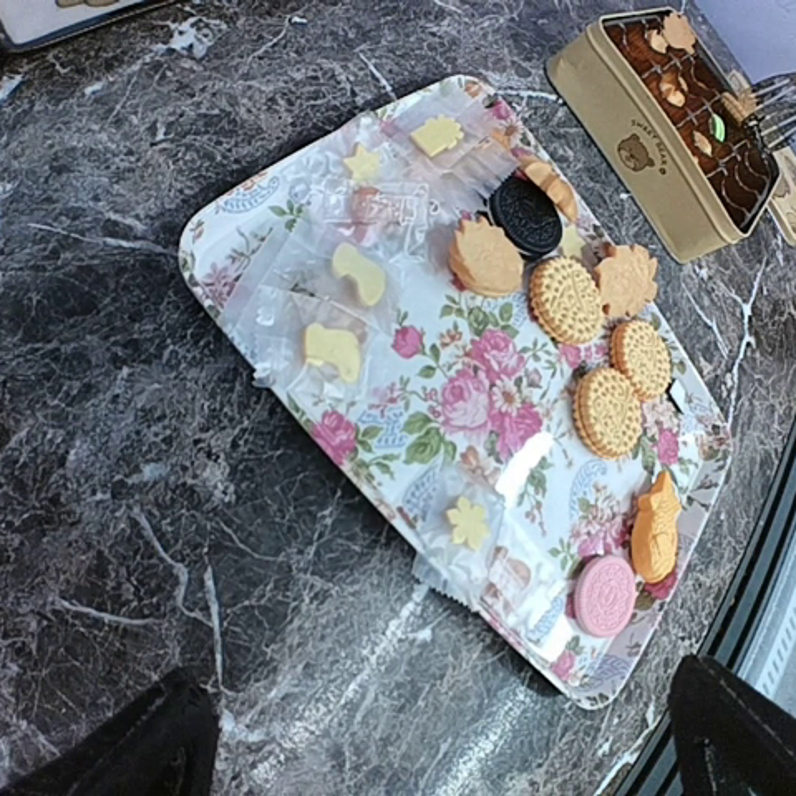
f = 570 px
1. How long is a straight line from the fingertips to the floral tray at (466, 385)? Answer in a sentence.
The floral tray at (466, 385) sits 17.7 cm from the gripper's fingertips.
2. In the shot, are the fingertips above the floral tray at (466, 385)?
No.
